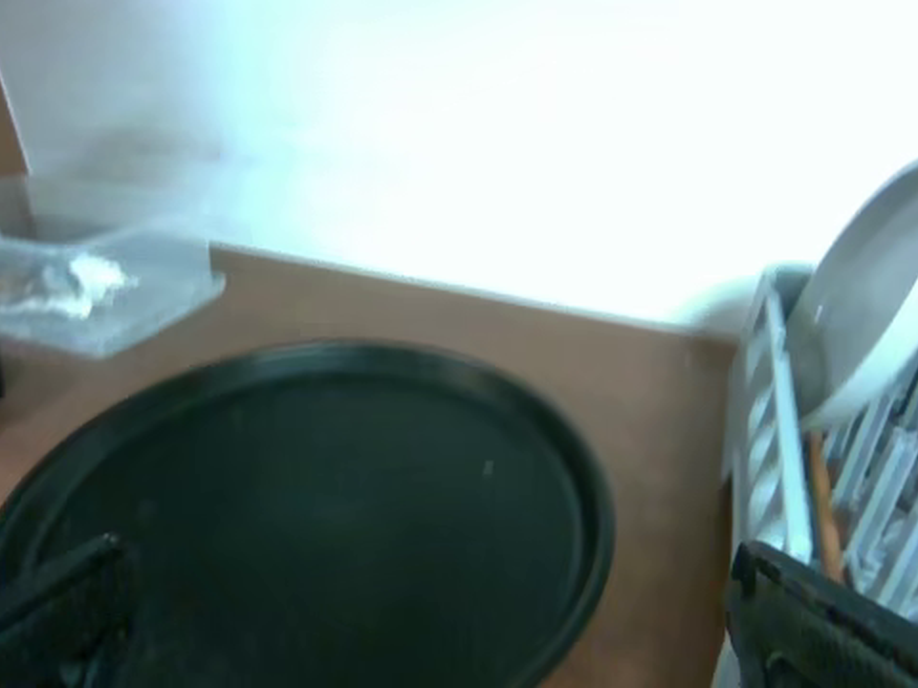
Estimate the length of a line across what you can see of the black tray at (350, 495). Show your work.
True size ≈ 36.0 cm
Edge pixels: (1, 512), (611, 516)
Size in pixels = √((611 - 1)² + (516 - 512)²) = 610 px
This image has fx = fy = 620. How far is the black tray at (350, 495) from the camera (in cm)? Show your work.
Depth = focal length × true size / size in pixels = 620 × 36.0 / 610 = 36.6 cm
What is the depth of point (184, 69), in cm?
75.2
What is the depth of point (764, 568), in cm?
8.5
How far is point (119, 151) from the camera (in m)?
0.859
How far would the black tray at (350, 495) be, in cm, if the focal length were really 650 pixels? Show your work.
Depth = focal length × true size / size in pixels = 650 × 36.0 / 610 = 38.4 cm
